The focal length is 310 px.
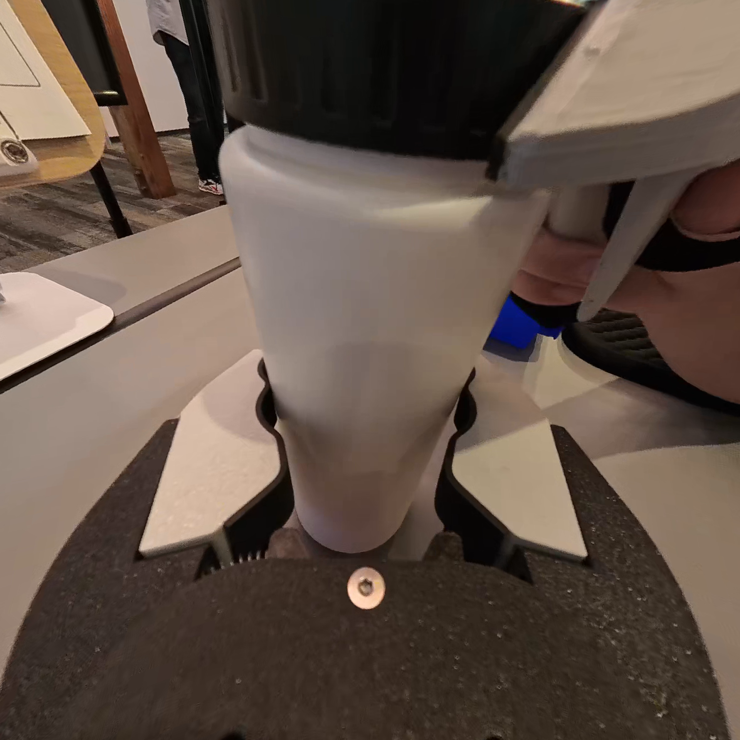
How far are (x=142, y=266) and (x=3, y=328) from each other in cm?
14.4

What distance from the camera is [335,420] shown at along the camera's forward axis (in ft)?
0.280

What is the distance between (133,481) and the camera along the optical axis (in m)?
0.069

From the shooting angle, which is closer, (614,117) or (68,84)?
(614,117)

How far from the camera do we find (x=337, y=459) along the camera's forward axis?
9.9 centimetres

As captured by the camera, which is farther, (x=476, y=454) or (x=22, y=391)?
(x=22, y=391)

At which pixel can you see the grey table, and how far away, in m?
(119, 392), 0.239 m

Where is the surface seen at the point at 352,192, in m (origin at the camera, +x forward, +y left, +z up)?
(0.046, 0.003, 0.026)

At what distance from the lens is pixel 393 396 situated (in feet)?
0.252

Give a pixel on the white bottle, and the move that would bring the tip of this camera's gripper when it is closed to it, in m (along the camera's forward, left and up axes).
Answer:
[367,311], offset (-0.086, -0.001, 0.003)

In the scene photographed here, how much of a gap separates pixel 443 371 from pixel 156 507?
0.070 m

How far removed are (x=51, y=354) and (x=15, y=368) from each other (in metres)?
0.025

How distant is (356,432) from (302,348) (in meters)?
0.030

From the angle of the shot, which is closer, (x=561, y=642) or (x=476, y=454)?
(x=561, y=642)

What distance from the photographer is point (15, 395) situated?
0.751 ft

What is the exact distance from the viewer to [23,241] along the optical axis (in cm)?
183.9

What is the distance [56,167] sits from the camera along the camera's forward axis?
0.220 meters

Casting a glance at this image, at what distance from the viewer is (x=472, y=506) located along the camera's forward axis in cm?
6.6

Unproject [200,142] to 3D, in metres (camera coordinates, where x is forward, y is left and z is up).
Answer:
(2.416, 1.318, 1.768)
